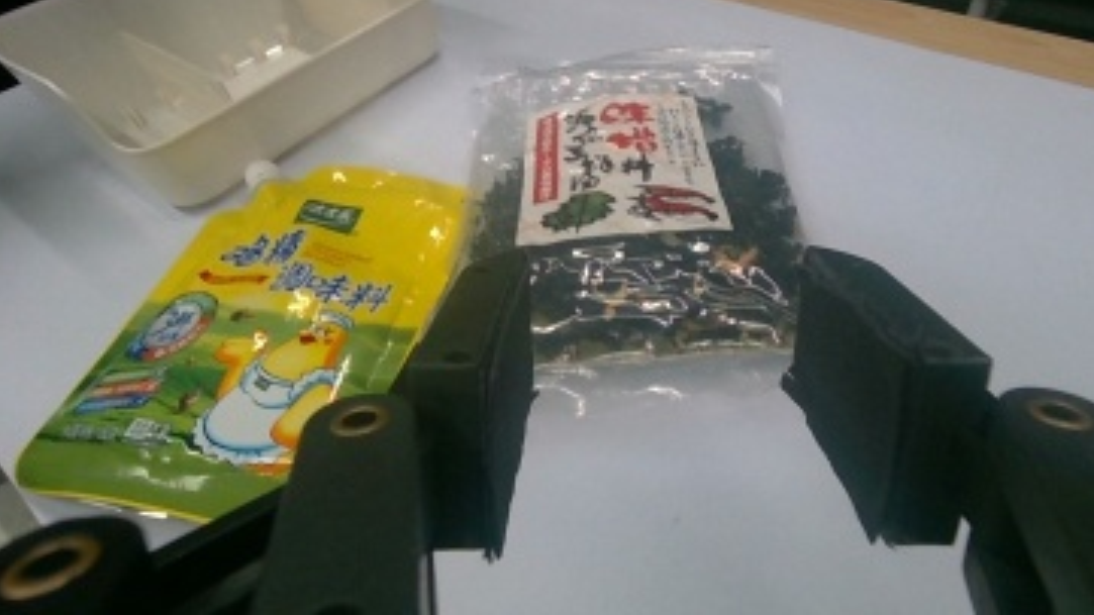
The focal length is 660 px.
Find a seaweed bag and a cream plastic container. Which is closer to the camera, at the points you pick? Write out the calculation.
Seaweed bag: at (628, 183), depth ≈ 33.1 cm
Cream plastic container: at (210, 49), depth ≈ 47.2 cm
Depths: 33.1 < 47.2
Closer to the camera: seaweed bag
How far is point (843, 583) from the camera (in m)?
0.223
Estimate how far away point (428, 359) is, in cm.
7.2
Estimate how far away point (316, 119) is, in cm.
41.9
